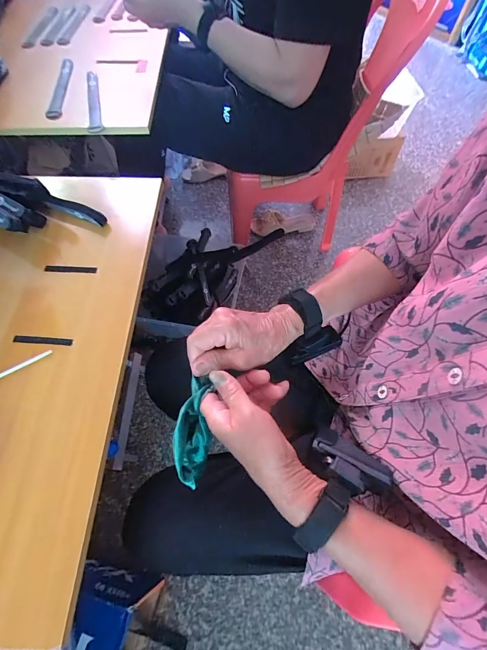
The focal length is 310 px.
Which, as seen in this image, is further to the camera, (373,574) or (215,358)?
(215,358)

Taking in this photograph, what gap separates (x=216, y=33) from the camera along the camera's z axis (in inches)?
20.40

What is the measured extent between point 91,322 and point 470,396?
413mm

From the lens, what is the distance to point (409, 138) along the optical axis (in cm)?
138.4

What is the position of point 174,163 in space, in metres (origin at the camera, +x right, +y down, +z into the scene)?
(-0.269, -0.628, 1.226)

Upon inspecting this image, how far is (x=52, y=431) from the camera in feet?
1.207

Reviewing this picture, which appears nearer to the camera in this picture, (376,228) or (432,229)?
(432,229)

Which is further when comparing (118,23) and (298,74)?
(118,23)

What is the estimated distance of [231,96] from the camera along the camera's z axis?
69.0cm

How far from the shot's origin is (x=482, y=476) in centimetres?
22.4

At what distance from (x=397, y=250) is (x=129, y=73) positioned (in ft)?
2.156

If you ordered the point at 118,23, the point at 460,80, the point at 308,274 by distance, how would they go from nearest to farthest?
1. the point at 118,23
2. the point at 308,274
3. the point at 460,80

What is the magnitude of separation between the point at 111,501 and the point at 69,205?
26.43 inches

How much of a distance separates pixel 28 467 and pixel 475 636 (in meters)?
0.427

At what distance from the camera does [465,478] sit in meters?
0.236

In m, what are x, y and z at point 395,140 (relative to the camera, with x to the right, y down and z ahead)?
(0.559, -0.679, 1.156)

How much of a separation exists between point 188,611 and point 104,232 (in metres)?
0.765

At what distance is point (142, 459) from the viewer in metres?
0.789

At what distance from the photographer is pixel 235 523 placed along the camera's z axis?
1.222 feet

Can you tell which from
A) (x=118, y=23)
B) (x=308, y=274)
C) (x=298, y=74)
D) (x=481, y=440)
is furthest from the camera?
(x=308, y=274)

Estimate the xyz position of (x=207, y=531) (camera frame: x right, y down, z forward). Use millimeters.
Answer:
(-42, 240, 366)

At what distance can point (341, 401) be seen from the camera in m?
0.381

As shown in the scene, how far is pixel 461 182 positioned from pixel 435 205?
0.140 ft
